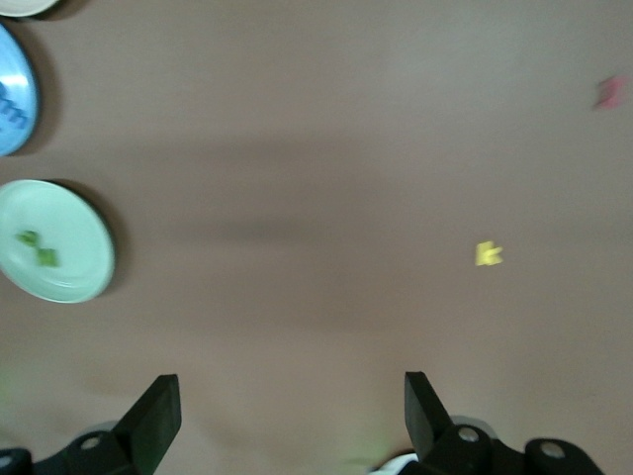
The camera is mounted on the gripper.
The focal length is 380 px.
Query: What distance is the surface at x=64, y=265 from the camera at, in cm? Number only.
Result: 61.1
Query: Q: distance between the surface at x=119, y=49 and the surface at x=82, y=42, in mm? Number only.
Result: 50
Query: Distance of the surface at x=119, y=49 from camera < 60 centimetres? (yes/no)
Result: yes
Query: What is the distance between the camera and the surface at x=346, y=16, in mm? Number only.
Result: 434
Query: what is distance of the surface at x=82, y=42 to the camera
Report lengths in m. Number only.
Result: 0.485
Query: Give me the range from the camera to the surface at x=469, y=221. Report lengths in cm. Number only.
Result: 50.3
